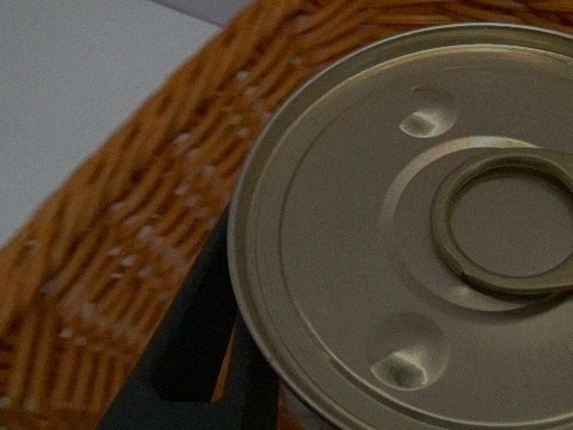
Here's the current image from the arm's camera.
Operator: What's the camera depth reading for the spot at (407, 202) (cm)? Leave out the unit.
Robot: 9.2
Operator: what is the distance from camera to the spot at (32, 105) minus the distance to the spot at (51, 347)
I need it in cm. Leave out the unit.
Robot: 15.1
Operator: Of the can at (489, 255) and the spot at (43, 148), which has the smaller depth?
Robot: can at (489, 255)
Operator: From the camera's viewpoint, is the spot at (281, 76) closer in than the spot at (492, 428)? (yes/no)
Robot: No.
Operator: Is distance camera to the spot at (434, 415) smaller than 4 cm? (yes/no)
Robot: No.
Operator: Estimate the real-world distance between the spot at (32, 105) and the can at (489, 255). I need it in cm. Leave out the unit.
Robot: 28.9
